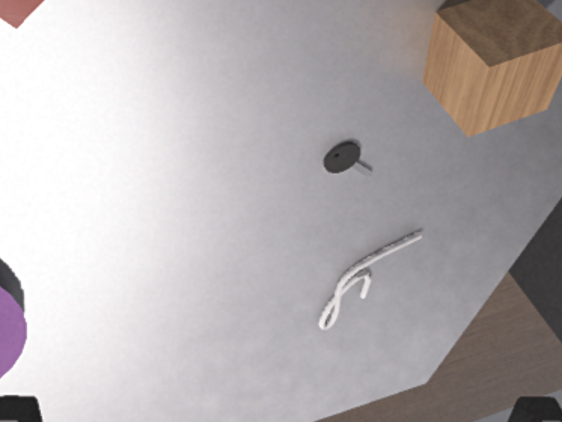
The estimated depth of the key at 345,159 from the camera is 15.9 in.
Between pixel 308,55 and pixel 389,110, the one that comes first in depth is pixel 308,55.
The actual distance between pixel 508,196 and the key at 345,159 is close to 8.4 in.
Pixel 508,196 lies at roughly 21.5 in from the camera.
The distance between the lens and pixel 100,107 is 11.6 in.
